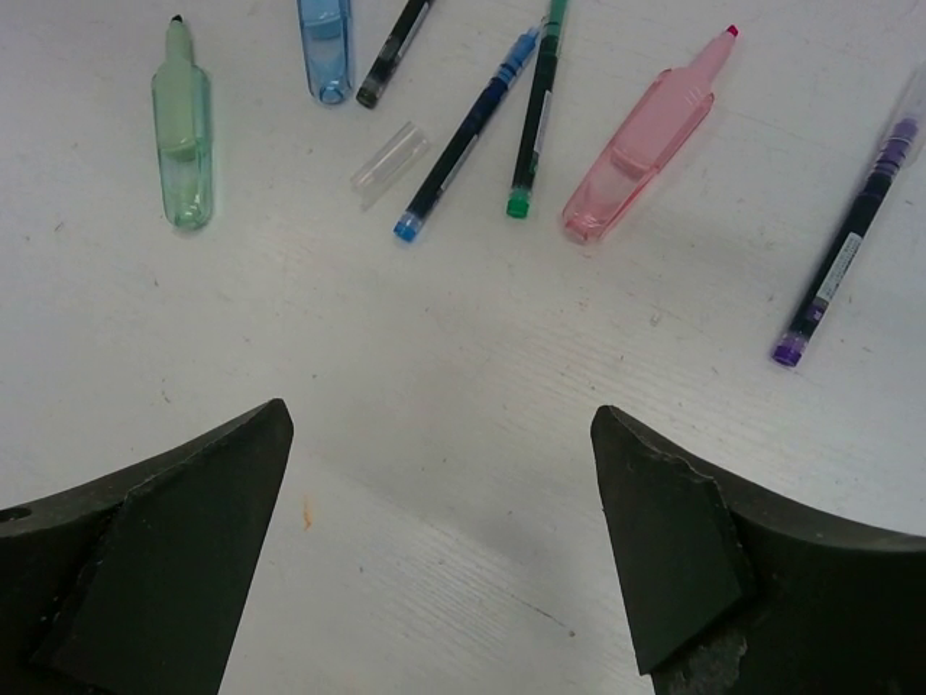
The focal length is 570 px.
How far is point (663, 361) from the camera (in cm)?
23.5
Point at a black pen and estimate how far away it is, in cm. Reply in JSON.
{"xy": [391, 57], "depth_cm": 26.8}
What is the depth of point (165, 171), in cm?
27.5
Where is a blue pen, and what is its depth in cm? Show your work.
Position in the image: (470, 129)
Edges: (401, 237), (536, 28)
Apparent size = sqrt((536 - 401)^2 + (237 - 28)^2) = 249 px
True size: about 11.7 cm
Distance from the camera = focal length * true size / apparent size = 570 * 11.7 / 249 = 26.8 cm
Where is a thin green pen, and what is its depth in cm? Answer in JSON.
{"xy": [547, 58], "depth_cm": 25.5}
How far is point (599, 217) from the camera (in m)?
0.240
